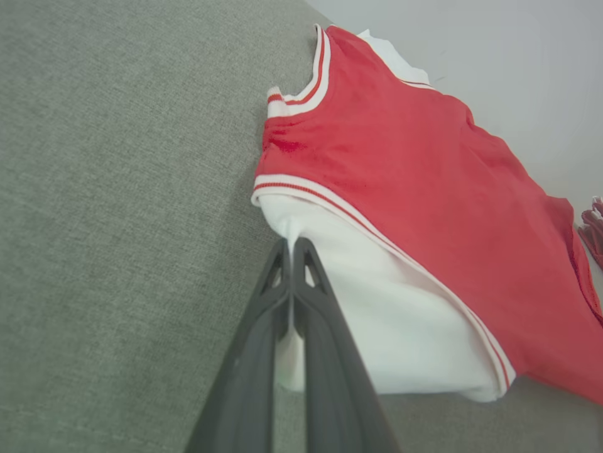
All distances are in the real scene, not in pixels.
* **pixel column 201, row 25 ↔ pixel column 262, row 193 distance:** 0.141 m.
* **pixel column 208, row 74 depth value:** 0.185 m.
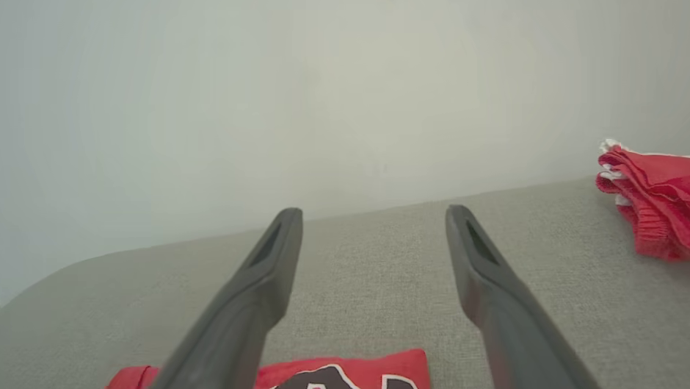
* **pixel column 131, row 102 ↔ pixel column 223, row 114 distance:** 0.166 m.
* **pixel column 343, row 122 depth value:** 0.577 m.
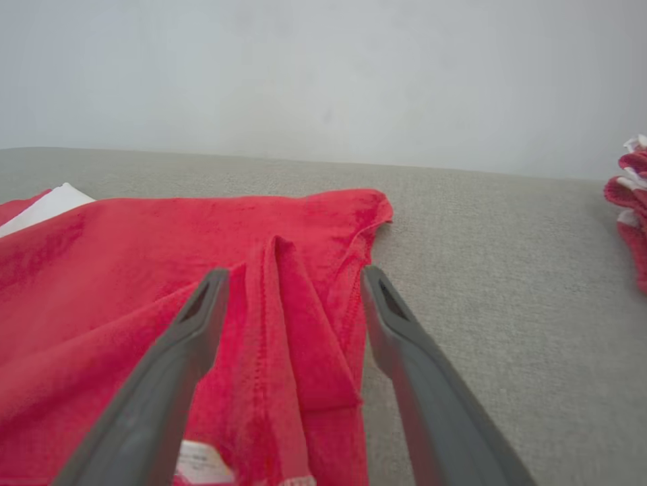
* **pixel column 346, row 315 ↔ pixel column 617, row 100 distance:** 0.453 m.
* **pixel column 631, row 231 depth value:** 0.241 m.
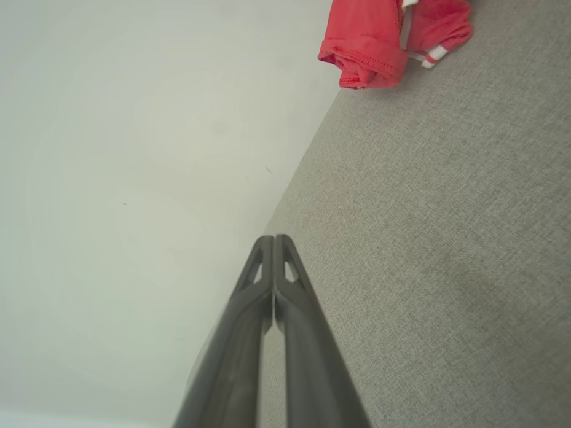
* **pixel column 224, row 158 ↔ pixel column 85, row 209 distance:** 0.309 m.
* **pixel column 85, row 209 depth value:** 0.611 m.
